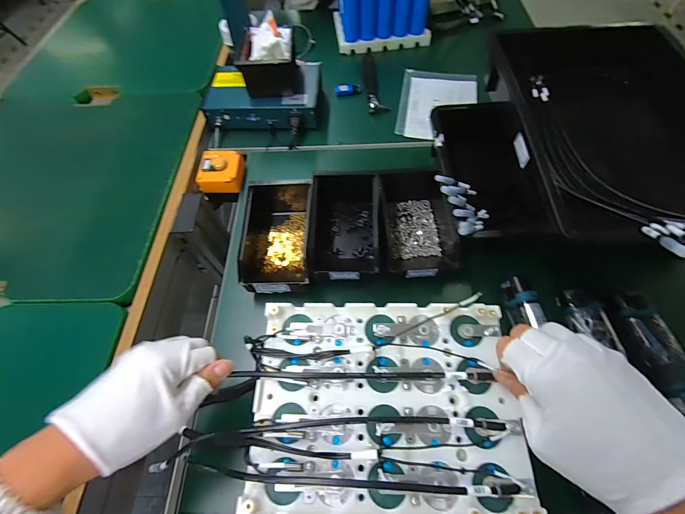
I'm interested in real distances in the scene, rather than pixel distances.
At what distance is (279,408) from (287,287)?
209 millimetres

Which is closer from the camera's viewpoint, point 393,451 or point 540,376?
point 540,376

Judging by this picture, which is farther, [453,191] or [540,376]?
[453,191]

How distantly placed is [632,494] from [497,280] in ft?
1.066

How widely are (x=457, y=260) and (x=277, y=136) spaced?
45.9 cm

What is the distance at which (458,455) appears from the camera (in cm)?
27.0

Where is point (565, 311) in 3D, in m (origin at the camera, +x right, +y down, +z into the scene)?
(0.313, 0.077, 0.448)

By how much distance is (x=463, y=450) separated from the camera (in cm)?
27.1

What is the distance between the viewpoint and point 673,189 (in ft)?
1.702

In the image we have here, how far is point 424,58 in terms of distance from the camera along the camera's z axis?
2.766 ft

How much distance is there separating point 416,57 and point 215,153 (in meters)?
0.602

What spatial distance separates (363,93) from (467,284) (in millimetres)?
505

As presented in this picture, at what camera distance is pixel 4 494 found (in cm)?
20.4

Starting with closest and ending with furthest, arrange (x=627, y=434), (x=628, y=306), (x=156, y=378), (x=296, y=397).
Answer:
(x=627, y=434) → (x=156, y=378) → (x=296, y=397) → (x=628, y=306)

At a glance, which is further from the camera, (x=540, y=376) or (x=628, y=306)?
(x=628, y=306)

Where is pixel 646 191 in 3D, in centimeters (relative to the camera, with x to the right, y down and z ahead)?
(53.4, -11.5, 55.8)

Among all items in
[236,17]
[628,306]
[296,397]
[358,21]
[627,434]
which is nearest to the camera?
[627,434]

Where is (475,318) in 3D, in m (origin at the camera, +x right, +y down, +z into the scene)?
(0.134, 0.062, 0.320)

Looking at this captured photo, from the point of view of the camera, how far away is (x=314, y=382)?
11.85 inches

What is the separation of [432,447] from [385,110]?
647mm

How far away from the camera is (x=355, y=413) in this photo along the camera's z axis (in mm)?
288

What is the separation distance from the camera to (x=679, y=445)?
0.624 feet

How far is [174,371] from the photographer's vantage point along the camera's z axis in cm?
27.0
